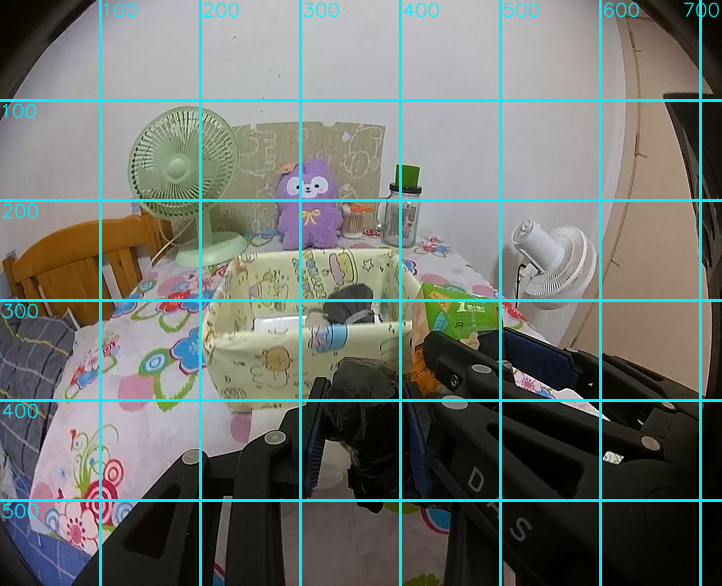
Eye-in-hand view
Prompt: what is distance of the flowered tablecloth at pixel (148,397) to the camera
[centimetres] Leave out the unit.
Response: 23.0

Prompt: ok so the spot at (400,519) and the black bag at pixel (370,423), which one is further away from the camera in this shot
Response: spot at (400,519)

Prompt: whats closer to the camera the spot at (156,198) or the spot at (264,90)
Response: spot at (156,198)

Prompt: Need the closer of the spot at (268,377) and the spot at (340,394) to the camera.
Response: spot at (340,394)

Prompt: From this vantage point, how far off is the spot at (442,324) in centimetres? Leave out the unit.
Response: 14.1

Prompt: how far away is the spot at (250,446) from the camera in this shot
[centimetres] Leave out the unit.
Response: 7.1

